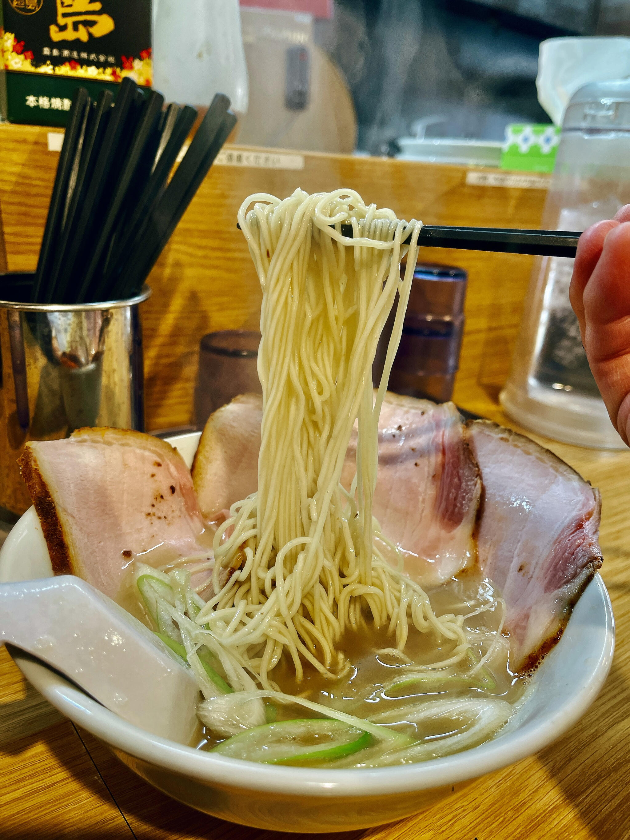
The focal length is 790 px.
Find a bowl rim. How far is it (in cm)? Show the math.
Position in the image: (329, 779)
Edge pixels: (52, 704), (590, 704)
Span in the image = 590 - 52 = 538 px
Real span ≈ 16.6 cm
Depth = focal length × real span / span in the image = 790 × 16.6 / 538 = 24.4 cm
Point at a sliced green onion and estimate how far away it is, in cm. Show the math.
Position in the image: (297, 742)
Edge pixels: (213, 750), (370, 737)
Span in the image = √((370 - 213)² + (750 - 737)²) = 158 px
Real span ≈ 5.8 cm
Depth = focal length × real span / span in the image = 790 × 5.8 / 158 = 29.0 cm
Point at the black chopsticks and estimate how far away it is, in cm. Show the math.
Position in the image: (493, 240)
Edge pixels: (236, 225), (576, 243)
Span in the image = √((576 - 236)² + (243 - 225)²) = 340 px
Real span ≈ 13.0 cm
Depth = focal length × real span / span in the image = 790 × 13.0 / 340 = 30.2 cm
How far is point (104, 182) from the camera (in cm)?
41.5
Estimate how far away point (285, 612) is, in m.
0.34
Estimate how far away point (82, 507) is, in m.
0.37
